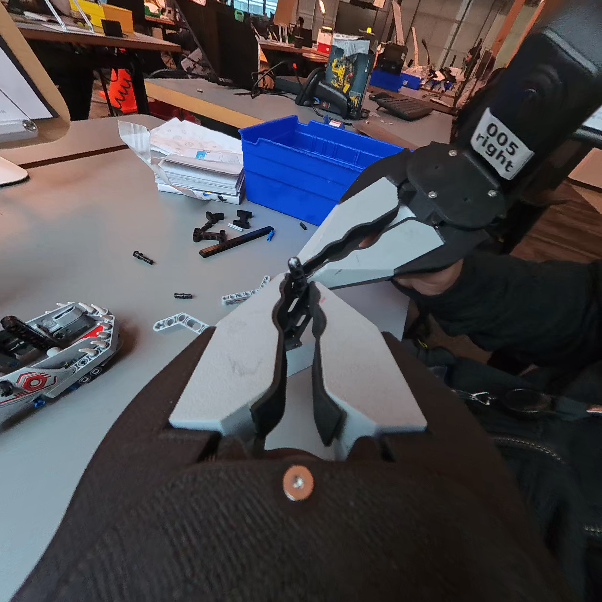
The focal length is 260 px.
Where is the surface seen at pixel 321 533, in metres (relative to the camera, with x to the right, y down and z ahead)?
(0.004, 0.039, 0.043)

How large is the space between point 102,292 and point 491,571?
31.6cm

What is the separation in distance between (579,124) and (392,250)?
0.326 ft

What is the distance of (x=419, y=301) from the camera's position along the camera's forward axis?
0.298m

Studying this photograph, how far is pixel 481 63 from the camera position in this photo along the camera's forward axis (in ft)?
11.637

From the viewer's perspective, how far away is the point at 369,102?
1.101 m

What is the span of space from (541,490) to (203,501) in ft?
0.650

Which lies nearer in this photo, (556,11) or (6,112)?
(556,11)

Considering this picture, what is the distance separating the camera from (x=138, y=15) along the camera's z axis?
10.177 ft

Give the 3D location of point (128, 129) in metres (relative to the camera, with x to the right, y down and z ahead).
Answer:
(-0.175, -0.175, 0.265)

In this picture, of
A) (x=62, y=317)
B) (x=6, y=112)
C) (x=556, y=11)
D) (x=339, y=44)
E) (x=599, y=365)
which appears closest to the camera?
(x=556, y=11)

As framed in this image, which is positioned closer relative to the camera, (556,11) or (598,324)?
(556,11)

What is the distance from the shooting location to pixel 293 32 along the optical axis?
11.721ft

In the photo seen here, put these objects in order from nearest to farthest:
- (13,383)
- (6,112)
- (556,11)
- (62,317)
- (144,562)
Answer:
(144,562)
(556,11)
(13,383)
(62,317)
(6,112)

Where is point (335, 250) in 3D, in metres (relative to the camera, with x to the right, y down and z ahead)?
(0.023, -0.034, 0.173)

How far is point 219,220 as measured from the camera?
386 millimetres

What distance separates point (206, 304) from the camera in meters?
0.268

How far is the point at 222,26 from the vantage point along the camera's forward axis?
0.798 meters

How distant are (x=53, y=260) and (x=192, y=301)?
6.04 inches

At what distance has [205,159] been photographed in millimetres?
443

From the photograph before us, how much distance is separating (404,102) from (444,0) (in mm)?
5882

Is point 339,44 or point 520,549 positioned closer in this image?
point 520,549

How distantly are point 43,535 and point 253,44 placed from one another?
1309mm
